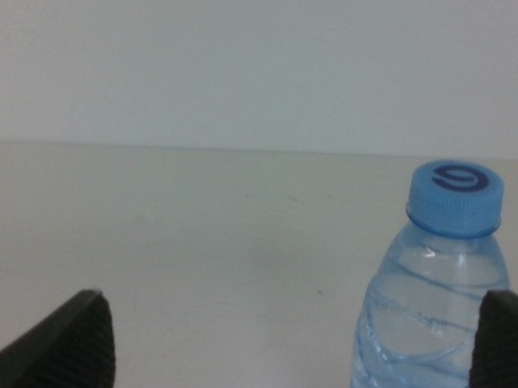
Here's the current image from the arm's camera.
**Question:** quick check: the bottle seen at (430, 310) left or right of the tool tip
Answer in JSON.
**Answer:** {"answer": "right"}

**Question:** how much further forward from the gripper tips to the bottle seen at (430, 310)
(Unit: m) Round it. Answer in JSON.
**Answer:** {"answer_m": 0.08}

